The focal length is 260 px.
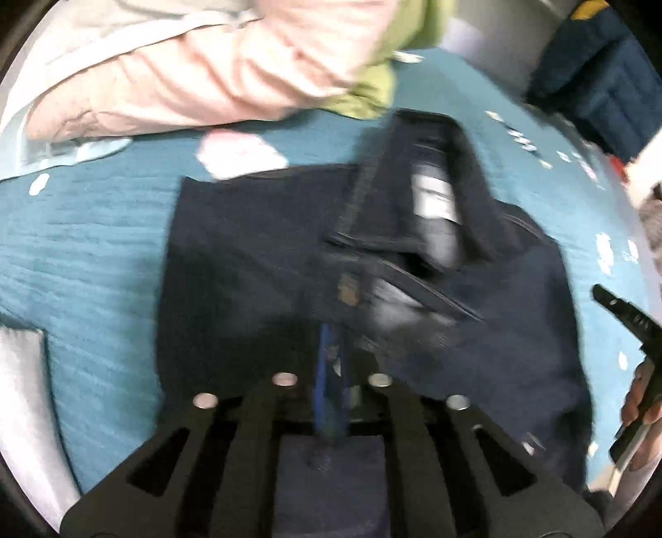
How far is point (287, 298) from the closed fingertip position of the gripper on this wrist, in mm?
38

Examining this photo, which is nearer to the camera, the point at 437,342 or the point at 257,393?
the point at 257,393

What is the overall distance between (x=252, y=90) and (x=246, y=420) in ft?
0.680

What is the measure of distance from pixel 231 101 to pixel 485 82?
0.678 meters

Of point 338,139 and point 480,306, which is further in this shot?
point 338,139

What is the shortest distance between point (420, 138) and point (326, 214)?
13.0 cm

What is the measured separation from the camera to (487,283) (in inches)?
7.36

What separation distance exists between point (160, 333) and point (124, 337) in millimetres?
32

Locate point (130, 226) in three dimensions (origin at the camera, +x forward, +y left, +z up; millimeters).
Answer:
(153, 156, 31)

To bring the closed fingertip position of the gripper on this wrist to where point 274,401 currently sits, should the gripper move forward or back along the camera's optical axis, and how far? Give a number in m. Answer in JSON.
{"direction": "back", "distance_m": 0.057}

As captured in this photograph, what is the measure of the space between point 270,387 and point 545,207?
1.380 ft

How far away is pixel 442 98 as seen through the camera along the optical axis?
12.71 inches

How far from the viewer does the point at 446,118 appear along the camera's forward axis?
8.34 inches

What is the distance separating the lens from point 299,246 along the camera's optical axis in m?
0.170

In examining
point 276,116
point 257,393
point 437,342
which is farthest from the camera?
point 276,116

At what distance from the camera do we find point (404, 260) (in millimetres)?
178

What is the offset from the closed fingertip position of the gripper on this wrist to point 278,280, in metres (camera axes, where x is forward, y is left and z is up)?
(0.027, 0.032, 0.026)

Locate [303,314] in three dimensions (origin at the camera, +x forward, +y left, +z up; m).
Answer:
(0.153, 0.017, -0.029)

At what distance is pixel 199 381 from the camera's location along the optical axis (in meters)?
0.126

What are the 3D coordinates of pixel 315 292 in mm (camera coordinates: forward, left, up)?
(160, 10, -16)

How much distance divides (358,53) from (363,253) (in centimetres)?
16.7

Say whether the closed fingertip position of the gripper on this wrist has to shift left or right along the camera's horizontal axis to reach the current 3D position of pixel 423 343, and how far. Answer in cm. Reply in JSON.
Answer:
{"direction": "right", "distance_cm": 6.4}

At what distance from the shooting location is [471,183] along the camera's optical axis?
0.685 feet

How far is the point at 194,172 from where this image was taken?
181 mm

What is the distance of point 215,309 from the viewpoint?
0.470ft

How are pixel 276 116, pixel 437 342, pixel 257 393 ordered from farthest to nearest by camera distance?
pixel 276 116 → pixel 437 342 → pixel 257 393

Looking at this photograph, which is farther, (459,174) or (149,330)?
(459,174)
